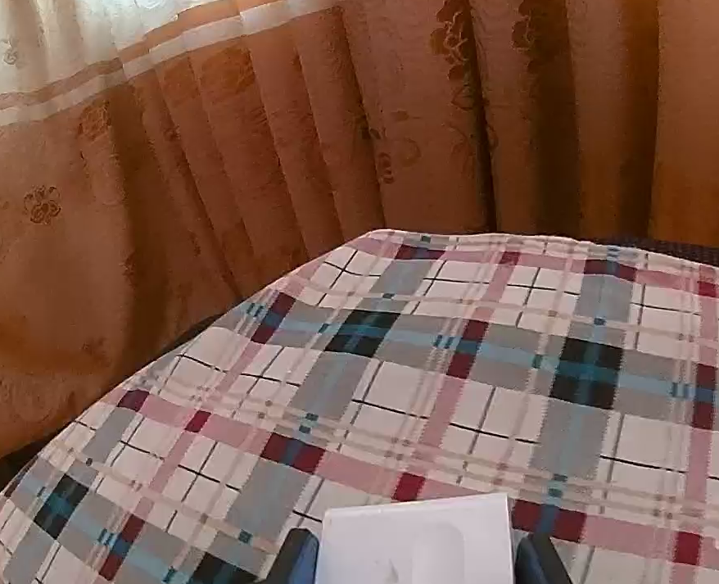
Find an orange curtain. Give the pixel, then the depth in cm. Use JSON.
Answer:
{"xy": [574, 96], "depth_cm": 37.0}

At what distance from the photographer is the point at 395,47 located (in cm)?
38.8

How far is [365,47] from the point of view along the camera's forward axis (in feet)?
1.50

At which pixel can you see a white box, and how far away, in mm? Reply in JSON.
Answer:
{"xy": [418, 575], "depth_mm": 97}

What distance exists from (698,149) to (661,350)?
0.718ft

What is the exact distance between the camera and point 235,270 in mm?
1014

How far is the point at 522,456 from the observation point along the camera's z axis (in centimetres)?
13.5

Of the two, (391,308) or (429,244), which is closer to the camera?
(391,308)

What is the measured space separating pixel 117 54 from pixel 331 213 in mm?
632

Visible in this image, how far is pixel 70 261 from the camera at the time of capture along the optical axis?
89.5 centimetres

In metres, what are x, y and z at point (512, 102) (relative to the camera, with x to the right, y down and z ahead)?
(0.122, -0.167, 0.396)

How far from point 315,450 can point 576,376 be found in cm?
8.8

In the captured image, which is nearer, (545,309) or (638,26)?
(545,309)

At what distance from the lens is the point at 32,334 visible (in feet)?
2.72

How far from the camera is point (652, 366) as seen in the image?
0.15 meters

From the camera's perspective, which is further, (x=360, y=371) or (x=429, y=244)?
(x=429, y=244)

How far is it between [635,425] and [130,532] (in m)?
0.17

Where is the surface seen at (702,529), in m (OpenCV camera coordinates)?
(0.092, 0.059, 0.101)

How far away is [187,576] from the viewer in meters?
0.13
